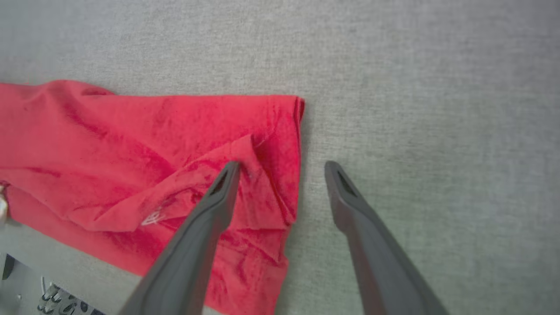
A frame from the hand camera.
(1) Would you say the spot at 295,186 lies more than 30 centimeters from where the camera is? Return a boolean.
Solution: false
(2) The spot at 82,246 — depth? (in cm) Digits only.
Solution: 16.1
(3) what depth is the spot at 341,148 at
(in cm) Digits only.
Solution: 11.6
(4) What's the depth of the spot at 424,225 in this frame? (in cm) Digits only.
Solution: 10.4
(5) Give me the range from the camera to the spot at 511,266. (in cm) Digits only.
Solution: 9.3
